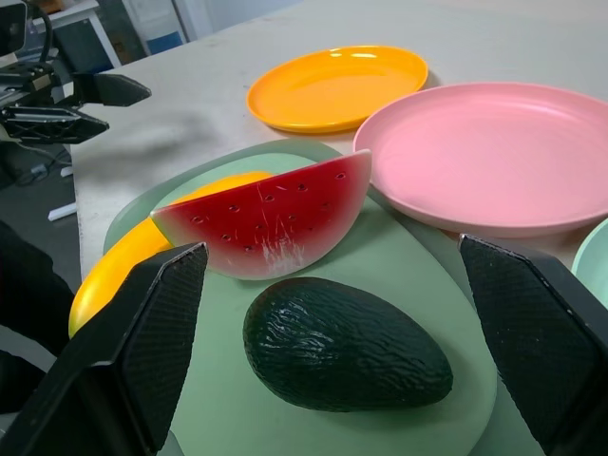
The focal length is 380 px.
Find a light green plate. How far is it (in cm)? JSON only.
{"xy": [229, 415], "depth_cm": 17.7}
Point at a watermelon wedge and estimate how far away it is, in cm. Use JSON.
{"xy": [267, 228], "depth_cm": 21.6}
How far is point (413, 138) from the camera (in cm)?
31.1
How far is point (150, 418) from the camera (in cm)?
6.5
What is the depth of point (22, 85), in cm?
31.5
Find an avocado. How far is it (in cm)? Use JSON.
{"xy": [330, 347], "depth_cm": 14.5}
